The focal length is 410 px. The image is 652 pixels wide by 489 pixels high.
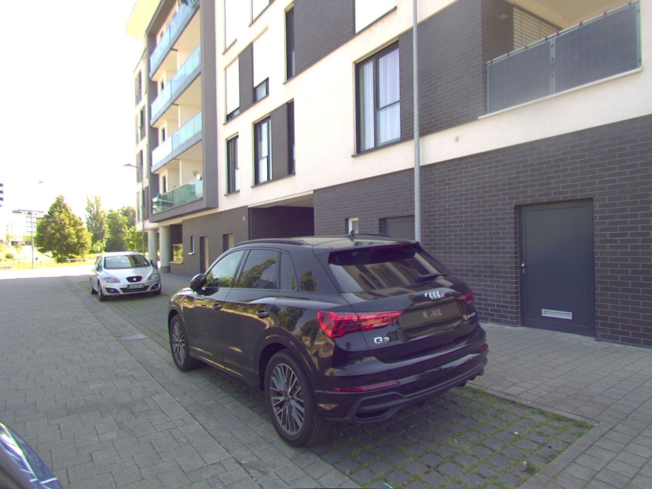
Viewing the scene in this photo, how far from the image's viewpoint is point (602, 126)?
557 centimetres

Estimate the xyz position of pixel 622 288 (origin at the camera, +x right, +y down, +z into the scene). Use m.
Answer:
(4.04, 0.58, 5.42)

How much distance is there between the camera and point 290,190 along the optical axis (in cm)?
1257

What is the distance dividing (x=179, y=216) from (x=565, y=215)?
18747 millimetres

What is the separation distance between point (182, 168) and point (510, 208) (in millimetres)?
18813

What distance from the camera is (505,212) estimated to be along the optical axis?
6.76m

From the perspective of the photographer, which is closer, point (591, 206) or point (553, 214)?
point (591, 206)

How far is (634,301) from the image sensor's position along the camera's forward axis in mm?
5316

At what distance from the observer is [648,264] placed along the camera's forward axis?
17.0 ft

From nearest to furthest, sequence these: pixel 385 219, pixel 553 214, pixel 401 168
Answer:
pixel 553 214 < pixel 401 168 < pixel 385 219

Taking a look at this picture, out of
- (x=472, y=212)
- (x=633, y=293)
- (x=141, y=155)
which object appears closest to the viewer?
(x=633, y=293)

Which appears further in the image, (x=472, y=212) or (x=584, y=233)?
(x=472, y=212)

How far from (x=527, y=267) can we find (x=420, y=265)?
13.9 ft

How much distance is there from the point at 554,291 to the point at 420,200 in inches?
114

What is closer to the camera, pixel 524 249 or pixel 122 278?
pixel 524 249

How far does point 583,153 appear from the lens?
581 centimetres

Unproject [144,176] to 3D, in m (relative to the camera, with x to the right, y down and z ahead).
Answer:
(-12.98, -4.72, 29.41)

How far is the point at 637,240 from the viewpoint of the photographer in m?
5.28

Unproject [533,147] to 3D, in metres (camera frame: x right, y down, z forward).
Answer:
(3.30, -1.50, 6.38)

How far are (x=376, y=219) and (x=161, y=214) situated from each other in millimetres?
17541

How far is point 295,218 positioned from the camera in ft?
53.4

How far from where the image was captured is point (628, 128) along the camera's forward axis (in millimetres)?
5320

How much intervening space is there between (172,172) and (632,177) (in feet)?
77.2
